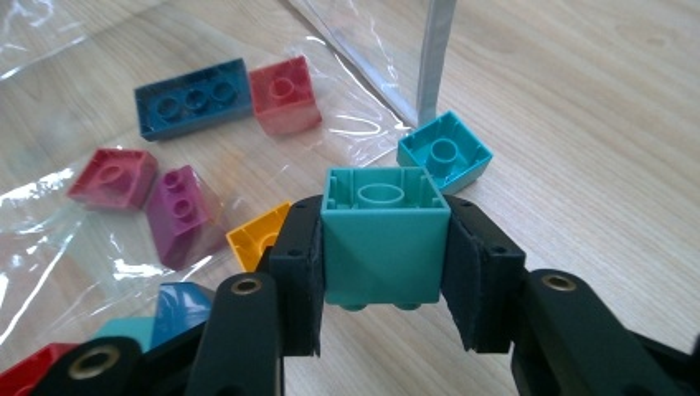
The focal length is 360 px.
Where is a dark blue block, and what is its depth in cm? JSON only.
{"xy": [189, 103], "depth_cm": 20.0}
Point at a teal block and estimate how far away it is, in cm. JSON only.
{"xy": [397, 276], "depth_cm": 9.4}
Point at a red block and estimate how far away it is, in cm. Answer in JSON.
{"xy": [288, 114], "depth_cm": 18.5}
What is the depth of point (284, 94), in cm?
19.2
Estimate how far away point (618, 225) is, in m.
0.170
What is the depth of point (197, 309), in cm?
13.5
